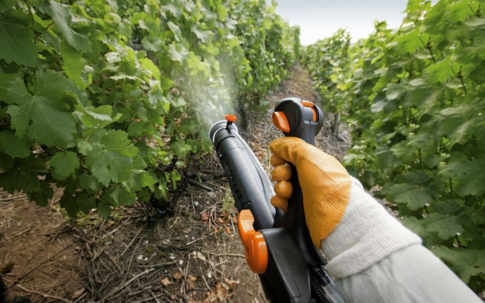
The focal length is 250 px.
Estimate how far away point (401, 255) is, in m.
0.229
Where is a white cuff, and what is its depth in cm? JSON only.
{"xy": [363, 235], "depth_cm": 25.5}
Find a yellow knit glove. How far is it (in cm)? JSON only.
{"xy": [312, 183], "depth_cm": 32.4}
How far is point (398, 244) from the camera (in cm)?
23.2
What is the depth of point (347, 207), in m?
0.280
